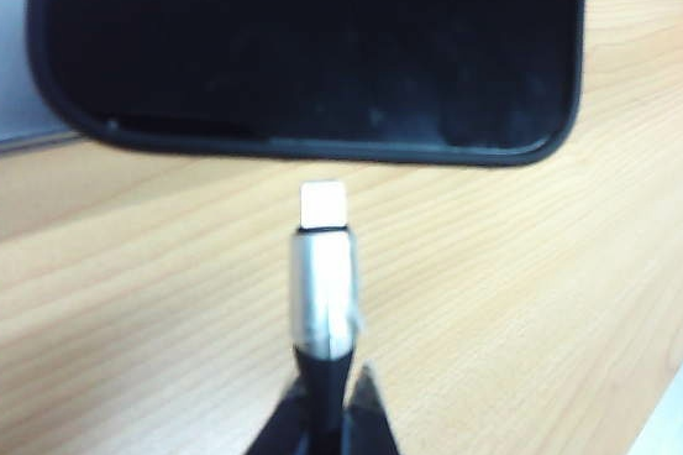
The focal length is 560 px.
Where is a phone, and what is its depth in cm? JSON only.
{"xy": [304, 0], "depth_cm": 7.5}
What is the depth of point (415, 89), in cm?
8.1
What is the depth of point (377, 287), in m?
0.20
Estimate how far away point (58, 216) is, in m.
0.14
